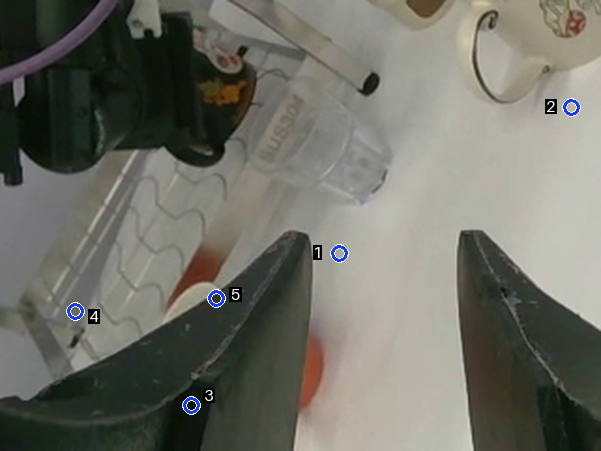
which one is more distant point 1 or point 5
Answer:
Point 1.
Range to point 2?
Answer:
18.6 inches.
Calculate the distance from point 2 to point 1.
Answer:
8.7 inches.
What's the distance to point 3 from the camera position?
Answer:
2.8 inches.
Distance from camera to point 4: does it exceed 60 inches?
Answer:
No.
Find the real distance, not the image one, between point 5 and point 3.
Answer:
1.4 inches.
